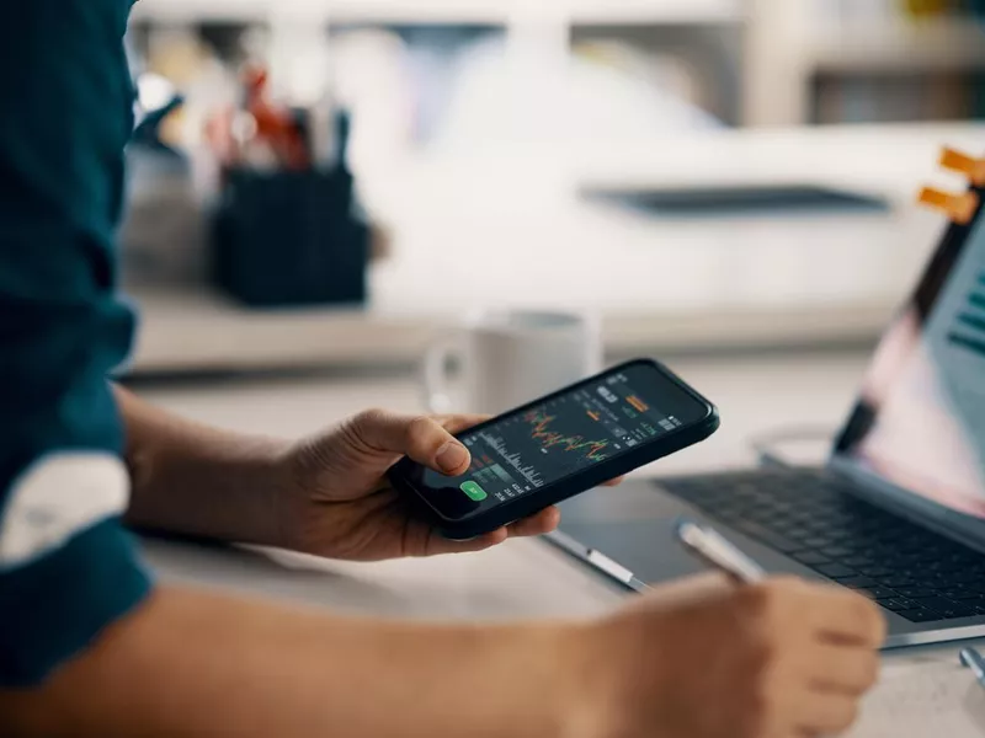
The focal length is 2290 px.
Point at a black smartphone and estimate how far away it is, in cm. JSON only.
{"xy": [560, 448], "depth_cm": 108.5}
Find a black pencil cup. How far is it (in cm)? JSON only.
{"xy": [289, 239], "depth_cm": 163.4}
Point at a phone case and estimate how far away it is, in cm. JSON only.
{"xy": [570, 482], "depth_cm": 105.7}
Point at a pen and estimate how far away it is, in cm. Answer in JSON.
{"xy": [718, 552], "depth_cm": 90.5}
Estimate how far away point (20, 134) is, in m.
0.843
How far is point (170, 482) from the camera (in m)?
1.145
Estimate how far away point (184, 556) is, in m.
1.131
